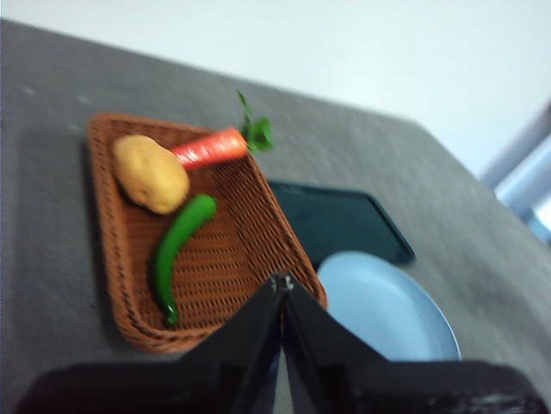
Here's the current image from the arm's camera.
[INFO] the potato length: 9.1 centimetres
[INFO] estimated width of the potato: 6.2 centimetres
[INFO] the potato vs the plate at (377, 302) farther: the plate
